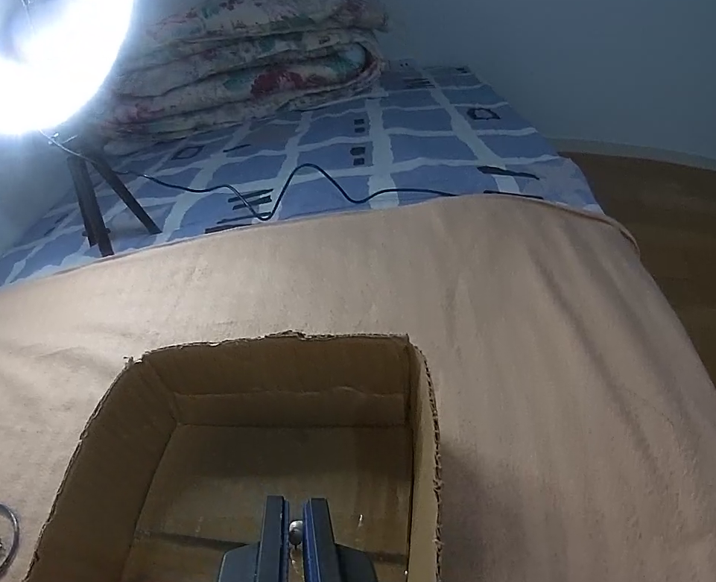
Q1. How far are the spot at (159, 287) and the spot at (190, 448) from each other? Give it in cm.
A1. Approximately 22.0 cm

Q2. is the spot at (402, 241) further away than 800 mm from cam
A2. Nope

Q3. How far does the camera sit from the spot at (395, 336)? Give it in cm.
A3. Approximately 22.7 cm

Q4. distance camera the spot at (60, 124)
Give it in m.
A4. Approximately 0.450 m

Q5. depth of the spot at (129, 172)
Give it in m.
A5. Approximately 0.869 m

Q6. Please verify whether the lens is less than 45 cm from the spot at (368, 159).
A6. Nope

